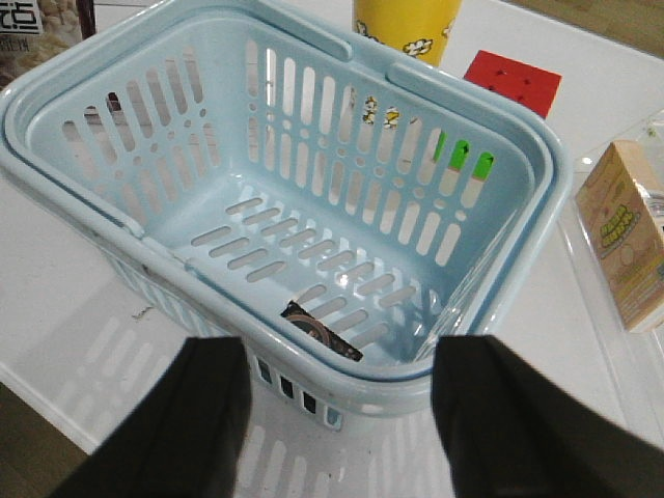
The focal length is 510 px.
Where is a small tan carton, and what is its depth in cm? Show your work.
Location: (620, 196)
Edges: (619, 140), (619, 313)
Apparent size = 313 - 140 = 173 px
True size ≈ 15.8 cm
Depth = focal length × true size / apparent size = 510 × 15.8 / 173 = 46.6 cm
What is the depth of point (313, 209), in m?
0.50
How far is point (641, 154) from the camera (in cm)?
46.8
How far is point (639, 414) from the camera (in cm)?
41.3
